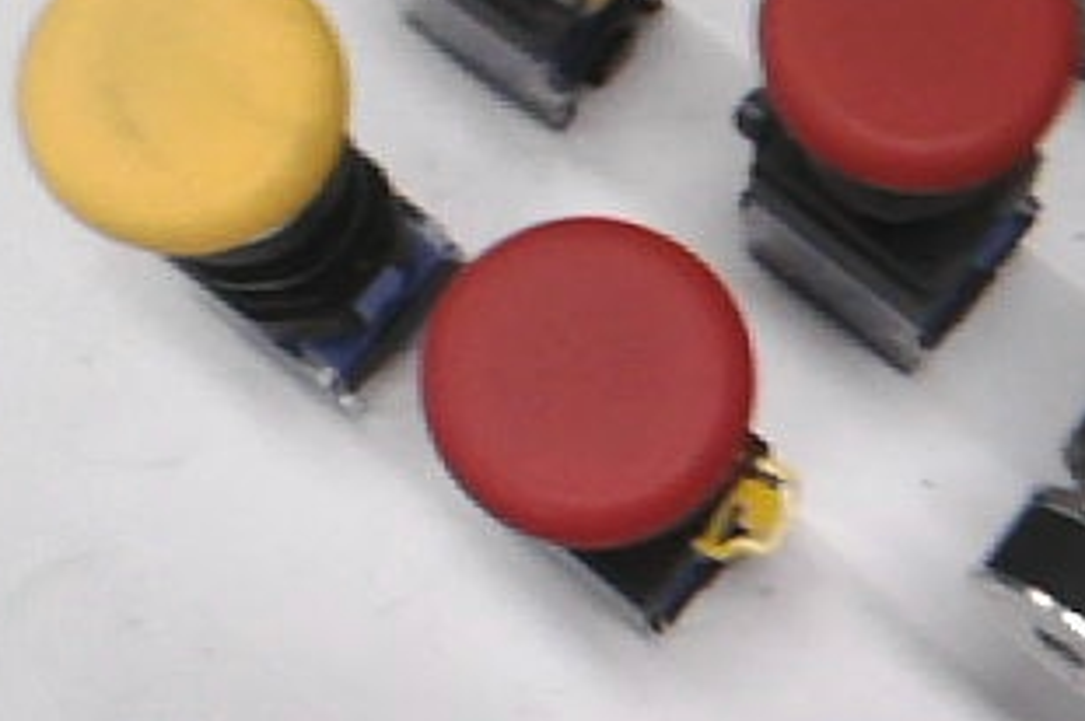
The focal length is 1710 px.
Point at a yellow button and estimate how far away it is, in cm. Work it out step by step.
Pixel: (183, 89)
Endpoints: (19, 98), (348, 98)
Span in the image = 348 - 19 = 329 px
Physical span ≈ 3.7 cm
Depth = focal length × physical span / span in the image = 1710 × 3.7 / 329 = 19.2 cm
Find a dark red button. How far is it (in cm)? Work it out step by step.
Pixel: (915, 33)
Endpoints: (761, 36), (1079, 36)
Span in the image = 1079 - 761 = 318 px
Physical span ≈ 3.7 cm
Depth = focal length × physical span / span in the image = 1710 × 3.7 / 318 = 19.9 cm
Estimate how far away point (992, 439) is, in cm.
26.8
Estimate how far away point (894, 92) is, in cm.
19.9
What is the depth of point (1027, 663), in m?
0.263
